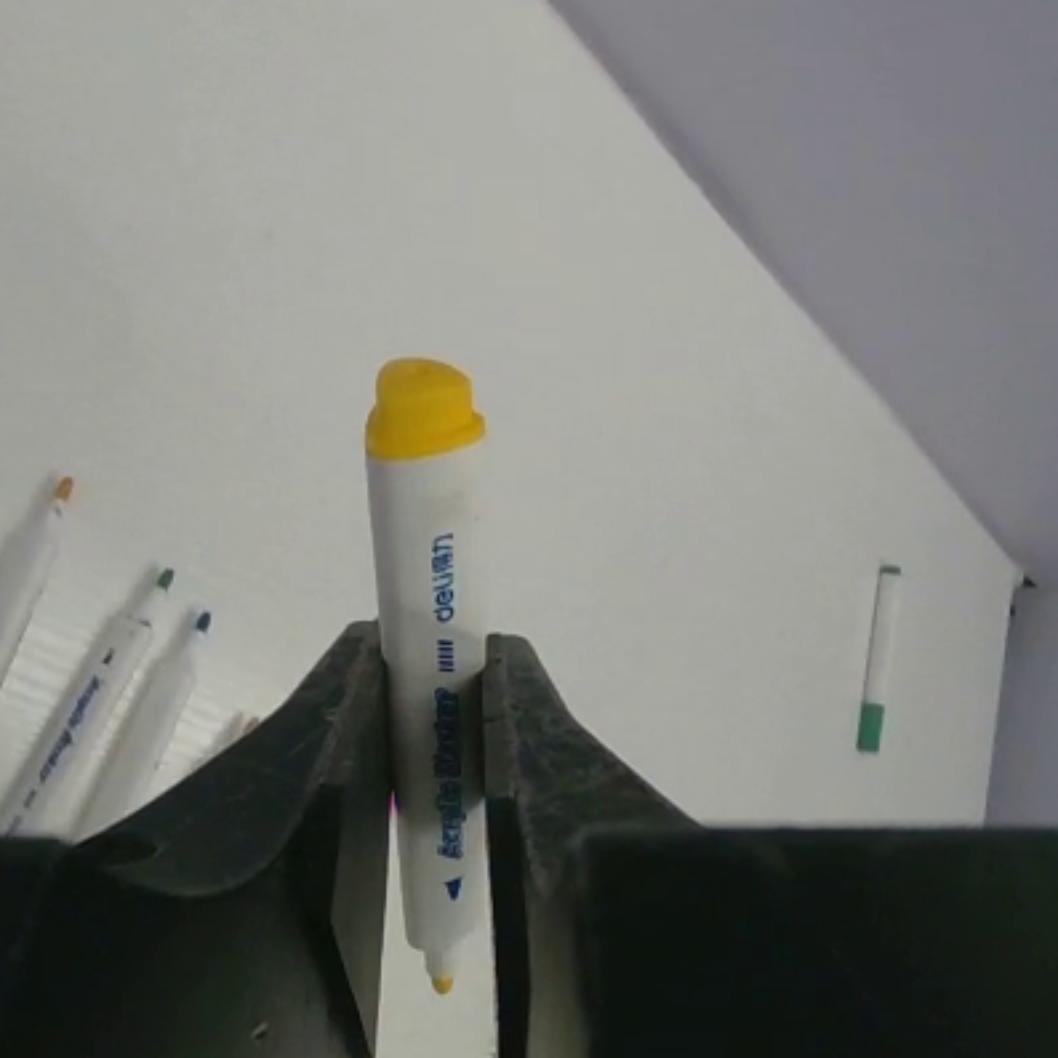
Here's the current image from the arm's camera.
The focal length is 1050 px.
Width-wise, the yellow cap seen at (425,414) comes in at 0.011 meters.
